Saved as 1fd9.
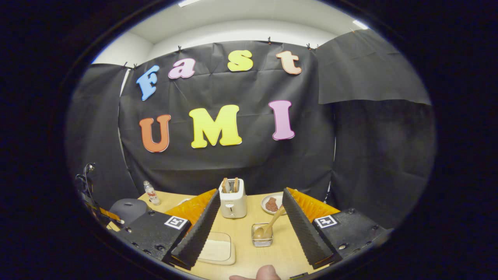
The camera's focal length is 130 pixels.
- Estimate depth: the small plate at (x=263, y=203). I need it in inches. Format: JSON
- {"result_in": 24.9}
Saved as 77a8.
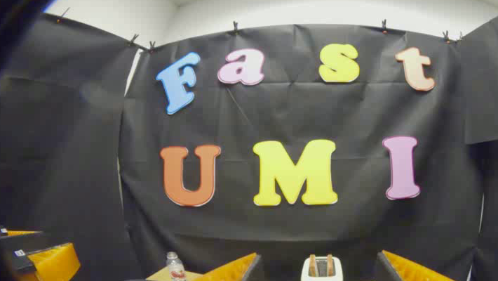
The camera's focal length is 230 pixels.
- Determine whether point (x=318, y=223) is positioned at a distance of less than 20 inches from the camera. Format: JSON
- {"result": false}
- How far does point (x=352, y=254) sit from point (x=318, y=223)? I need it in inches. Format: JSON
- {"result_in": 8.9}
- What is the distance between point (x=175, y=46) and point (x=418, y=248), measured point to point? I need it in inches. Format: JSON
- {"result_in": 67.5}
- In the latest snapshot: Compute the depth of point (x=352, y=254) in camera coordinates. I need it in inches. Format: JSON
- {"result_in": 30.9}
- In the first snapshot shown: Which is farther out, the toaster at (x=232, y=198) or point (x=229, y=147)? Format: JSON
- {"result": "point (x=229, y=147)"}
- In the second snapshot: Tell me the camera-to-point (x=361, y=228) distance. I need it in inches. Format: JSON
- {"result_in": 31.7}
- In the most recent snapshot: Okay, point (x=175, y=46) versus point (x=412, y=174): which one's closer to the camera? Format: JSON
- {"result": "point (x=412, y=174)"}
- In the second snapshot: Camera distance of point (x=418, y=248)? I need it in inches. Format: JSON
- {"result_in": 27.3}
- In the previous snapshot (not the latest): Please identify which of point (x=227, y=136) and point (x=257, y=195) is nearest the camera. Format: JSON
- {"result": "point (x=257, y=195)"}
